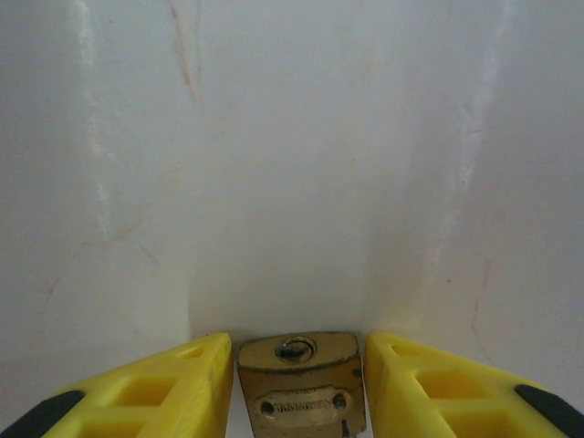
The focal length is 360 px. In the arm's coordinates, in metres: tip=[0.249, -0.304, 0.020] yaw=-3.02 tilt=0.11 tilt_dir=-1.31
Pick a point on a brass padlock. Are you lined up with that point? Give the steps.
Brass padlock: at (299, 388)
Going straight down, the gripper lands at: (298, 352)
Error right in the image ≈ 0.000 m
Error up in the image ≈ 0.000 m
Image right, in the arm's axes = (cos(yaw), sin(yaw)) = (cos(-3.02), sin(-3.02)) = (-0.993, -0.121)
Image up, in the arm's axes = (-sin(yaw), cos(yaw)) = (0.121, -0.993)
Move = error right × image right + error up × image up = 0.000 × (-0.993, -0.121) + 0.000 × (0.121, -0.993) = (0.000, 0.000) m
New position = tip + move = (0.249, -0.304) + (0.000, 0.000) = (0.249, -0.304) m
Distance to move = √(0.000² + 0.000²) = 0.000 m
Lined up (within 0.02 m)? 0.000 < 0.02, so yes
